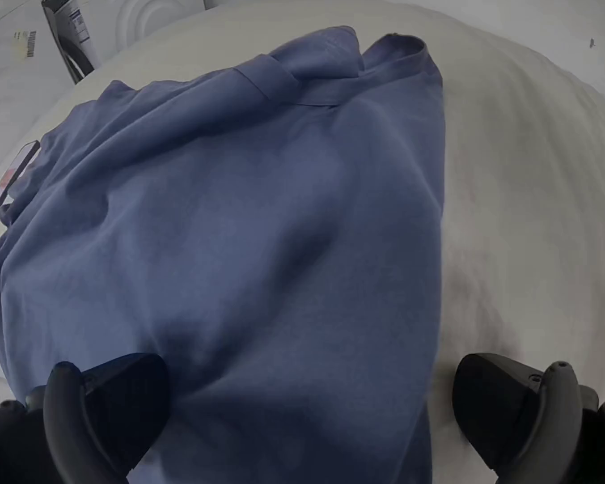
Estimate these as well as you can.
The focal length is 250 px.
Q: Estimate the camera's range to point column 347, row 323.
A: 8.3 cm
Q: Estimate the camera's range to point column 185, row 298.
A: 9.5 cm
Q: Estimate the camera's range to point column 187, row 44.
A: 30.3 cm
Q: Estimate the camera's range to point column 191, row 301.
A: 9.5 cm
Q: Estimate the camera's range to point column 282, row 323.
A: 8.8 cm
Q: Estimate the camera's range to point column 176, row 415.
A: 7.6 cm
